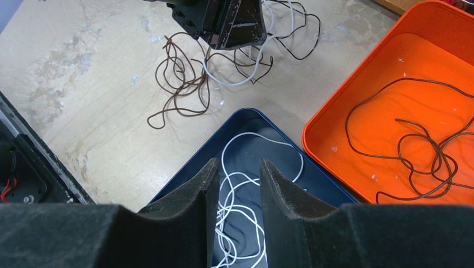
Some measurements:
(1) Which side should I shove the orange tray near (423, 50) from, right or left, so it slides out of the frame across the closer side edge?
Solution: left
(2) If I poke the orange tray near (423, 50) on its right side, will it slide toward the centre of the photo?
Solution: yes
